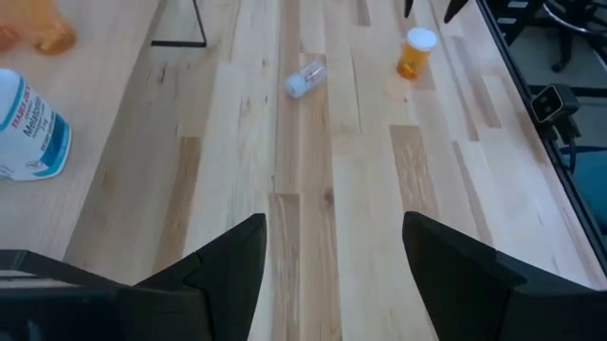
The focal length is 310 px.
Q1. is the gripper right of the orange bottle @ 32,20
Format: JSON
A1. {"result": true}

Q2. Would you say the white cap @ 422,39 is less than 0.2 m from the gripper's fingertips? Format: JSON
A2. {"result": false}

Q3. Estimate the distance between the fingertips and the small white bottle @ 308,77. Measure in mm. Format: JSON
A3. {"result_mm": 408}

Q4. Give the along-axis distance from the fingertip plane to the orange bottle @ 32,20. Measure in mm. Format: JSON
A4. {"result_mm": 180}

